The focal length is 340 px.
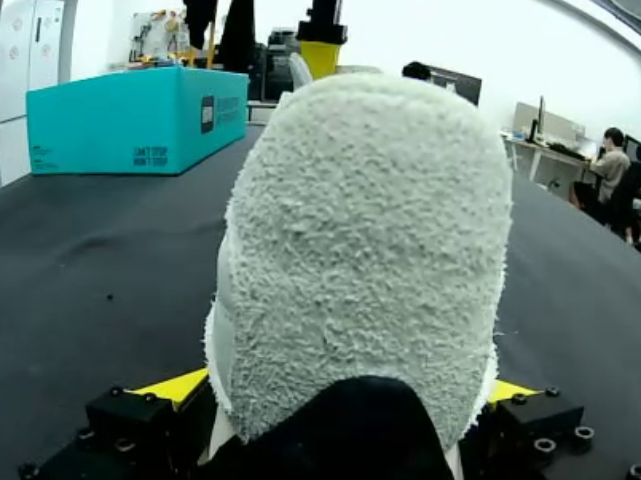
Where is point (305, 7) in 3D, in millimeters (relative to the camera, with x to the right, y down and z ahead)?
(-165, -2132, 2555)

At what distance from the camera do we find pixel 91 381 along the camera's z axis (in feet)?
0.382

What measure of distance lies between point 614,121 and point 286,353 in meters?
4.731

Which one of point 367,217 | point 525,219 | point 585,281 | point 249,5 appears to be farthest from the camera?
point 249,5

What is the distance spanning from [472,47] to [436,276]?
3.495 meters

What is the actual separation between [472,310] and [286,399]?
4.3 cm

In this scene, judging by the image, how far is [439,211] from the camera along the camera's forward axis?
0.060 m

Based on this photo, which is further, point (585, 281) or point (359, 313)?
point (585, 281)

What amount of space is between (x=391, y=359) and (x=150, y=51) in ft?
12.246

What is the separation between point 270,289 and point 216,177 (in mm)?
374

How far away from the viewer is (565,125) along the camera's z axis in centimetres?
273.4

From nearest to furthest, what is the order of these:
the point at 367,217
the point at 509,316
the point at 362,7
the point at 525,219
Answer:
the point at 367,217
the point at 509,316
the point at 525,219
the point at 362,7

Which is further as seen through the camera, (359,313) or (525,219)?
(525,219)

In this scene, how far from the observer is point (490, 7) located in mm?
2443

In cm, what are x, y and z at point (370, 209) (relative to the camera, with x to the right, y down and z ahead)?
(0.9, -0.6, 6.1)

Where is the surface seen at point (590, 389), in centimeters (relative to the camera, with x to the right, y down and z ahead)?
(14.8, 8.2, 12.7)

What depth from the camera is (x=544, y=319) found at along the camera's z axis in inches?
7.37

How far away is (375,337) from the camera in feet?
0.205

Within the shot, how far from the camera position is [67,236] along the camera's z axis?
0.233m

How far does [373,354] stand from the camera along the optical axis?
0.205 ft

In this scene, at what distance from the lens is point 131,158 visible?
38.8cm

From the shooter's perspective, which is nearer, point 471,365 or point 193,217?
point 471,365

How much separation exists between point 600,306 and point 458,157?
25.8cm
